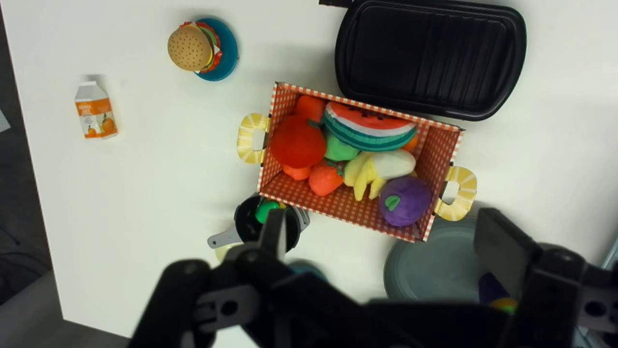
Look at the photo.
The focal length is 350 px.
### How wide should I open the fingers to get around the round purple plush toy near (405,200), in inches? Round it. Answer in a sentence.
Measured across, the round purple plush toy near (405,200) comes to 3 in.

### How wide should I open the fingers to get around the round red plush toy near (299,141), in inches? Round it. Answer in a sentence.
Measured across, the round red plush toy near (299,141) comes to 3 in.

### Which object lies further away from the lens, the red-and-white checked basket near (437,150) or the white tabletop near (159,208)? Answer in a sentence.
Seen from the camera, of the red-and-white checked basket near (437,150) and the white tabletop near (159,208) the further one is the white tabletop.

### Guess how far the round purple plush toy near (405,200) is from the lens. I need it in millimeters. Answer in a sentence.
The camera is separated from the round purple plush toy near (405,200) by 498 mm.

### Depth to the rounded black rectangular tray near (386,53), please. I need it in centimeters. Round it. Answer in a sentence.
Measured from the camera, the rounded black rectangular tray near (386,53) is 54 cm away.

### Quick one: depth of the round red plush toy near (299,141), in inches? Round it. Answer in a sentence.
The distance between the lens and the round red plush toy near (299,141) is 20 in.

